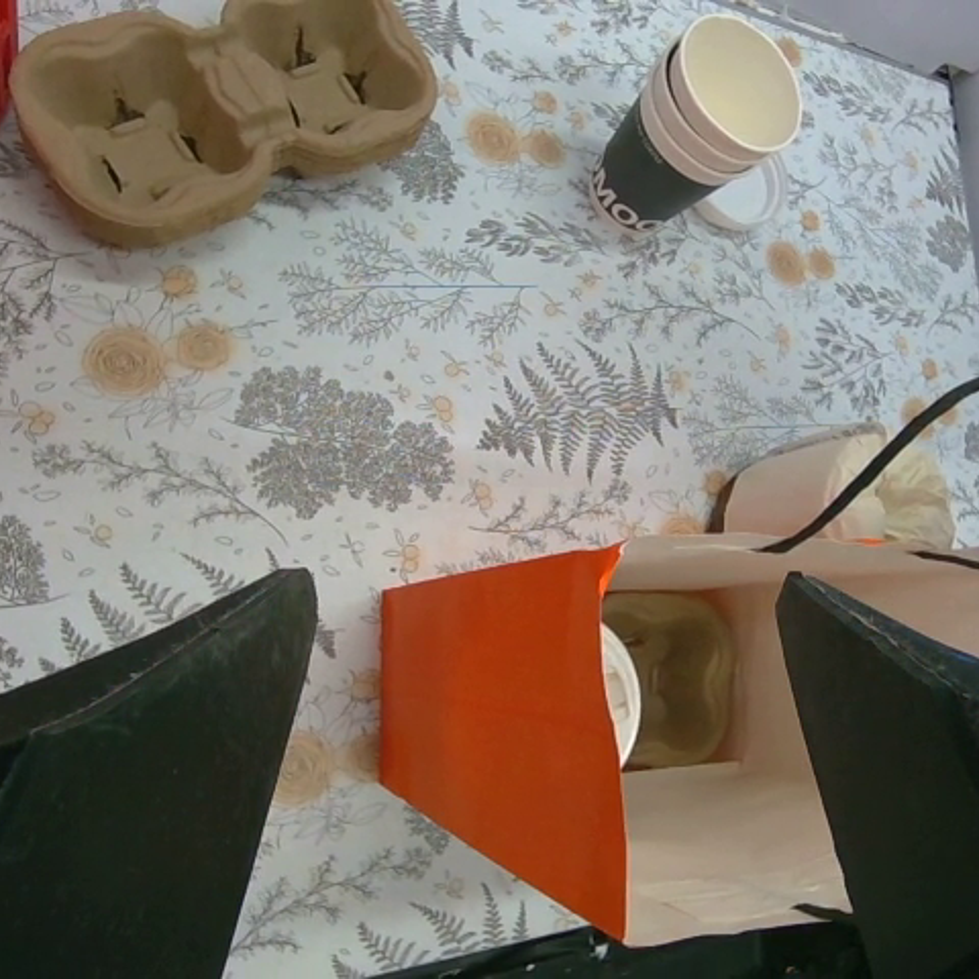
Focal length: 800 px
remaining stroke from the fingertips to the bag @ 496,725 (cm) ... 4
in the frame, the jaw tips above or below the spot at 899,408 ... below
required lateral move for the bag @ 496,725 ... left
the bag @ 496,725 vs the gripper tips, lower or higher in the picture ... lower
